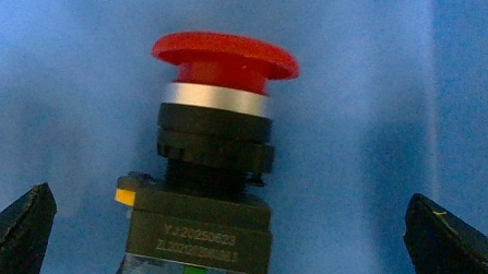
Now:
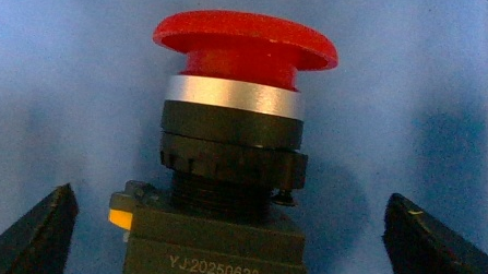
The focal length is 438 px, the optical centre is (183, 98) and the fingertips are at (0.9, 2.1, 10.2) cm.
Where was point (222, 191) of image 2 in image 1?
[206, 174]
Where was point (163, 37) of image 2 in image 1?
[159, 53]
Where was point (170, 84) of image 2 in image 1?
[166, 90]
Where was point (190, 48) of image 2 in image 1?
[181, 61]
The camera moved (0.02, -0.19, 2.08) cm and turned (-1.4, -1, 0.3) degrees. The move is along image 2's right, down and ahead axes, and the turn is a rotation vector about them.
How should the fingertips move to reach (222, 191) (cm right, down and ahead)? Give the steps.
Same point in image 1: (206, 174)
Lens distortion: small
Corrected for the turn = (206, 174) rotated by (1.4, 1, -0.3) degrees = (214, 163)
Parallax in y = 163 - 191 = -28 px
Pixels from centre = 163 - 98 = 65 px
Depth = (focal length * move down - pixels from centre * move ahead) / parallax = (438 * (-0.19) - 65 * 2.08) / (-28) = (-83.22 - 135.2) / (-28) = -218.42 / (-28) = 7.8 cm
Right of the camera = (x - centre x) * depth / focal length = (222 - 183) * 7.8 / 438 = 0.7 cm
Down from the camera = (y - centre y) * depth / focal length = (191 - 98) * 7.8 / 438 = 1.7 cm
From the fingertips = (right, down, depth) - fingertips = (0.7, 1.7, 7.8) - (0.9, 2.1, 10.2) = (-0.2, -0.4, -2.4) cm
Between the fingers? maybe
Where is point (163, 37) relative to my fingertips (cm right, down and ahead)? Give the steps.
Same point in image 1: (159, 53)
Lens distortion: small
Corrected for the turn = (159, 53) rotated by (1.4, 1, -0.3) degrees = (166, 42)
Parallax in y = 42 - 37 = 5 px, too small to triangulate
Estimated depth: about 8.5 cm
Right of the camera = (x - centre x) * depth / focal length = (163 - 183) * 8.5 / 438 = -0.4 cm
Down from the camera = (y - centre y) * depth / focal length = (37 - 98) * 8.5 / 438 = -1.2 cm
From the fingertips = (right, down, depth) - fingertips = (-0.4, -1.2, 8.5) - (0.9, 2.1, 10.2) = (-1.3, -3.3, -1.7) cm
Between the fingers? no
